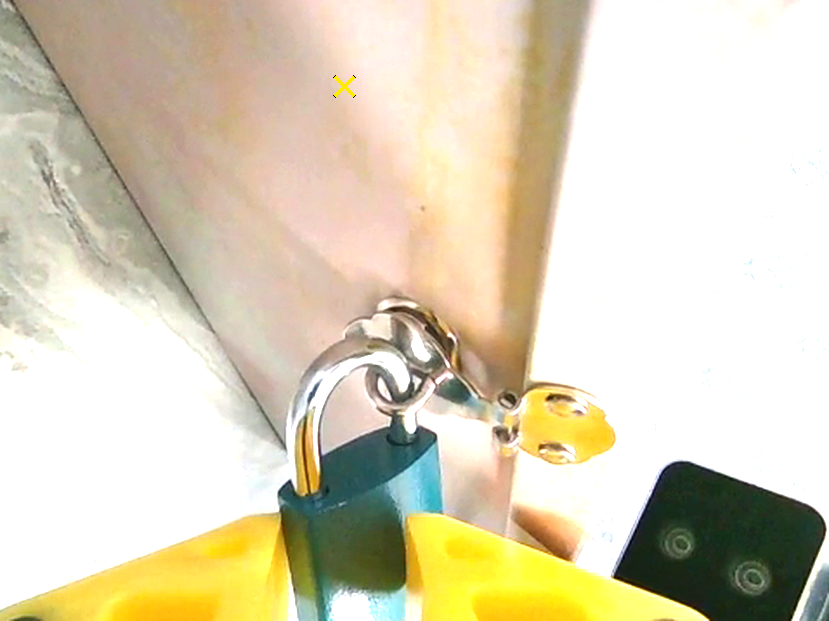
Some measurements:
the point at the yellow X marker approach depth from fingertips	1 centimetre
